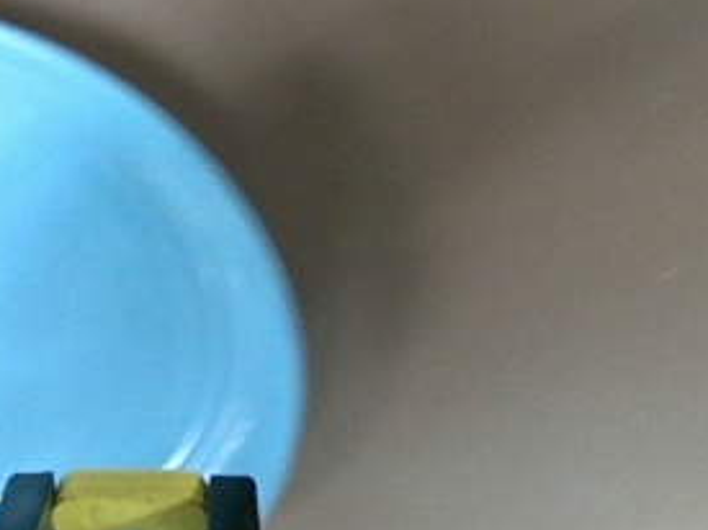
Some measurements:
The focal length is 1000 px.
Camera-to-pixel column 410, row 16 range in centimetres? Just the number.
22.9
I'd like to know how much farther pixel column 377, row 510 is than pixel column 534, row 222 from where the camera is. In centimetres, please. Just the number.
4.2
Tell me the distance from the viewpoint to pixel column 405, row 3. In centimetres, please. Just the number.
22.7
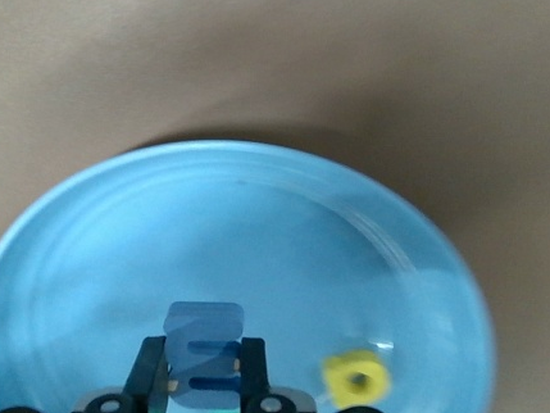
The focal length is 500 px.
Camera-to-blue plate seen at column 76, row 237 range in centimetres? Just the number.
18.5
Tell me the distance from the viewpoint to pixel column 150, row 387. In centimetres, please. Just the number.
13.2
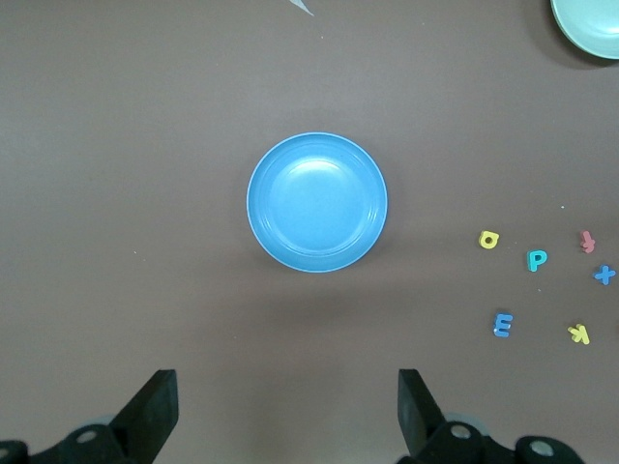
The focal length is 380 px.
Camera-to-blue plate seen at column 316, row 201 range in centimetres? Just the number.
54.5
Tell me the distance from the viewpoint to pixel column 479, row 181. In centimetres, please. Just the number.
54.1
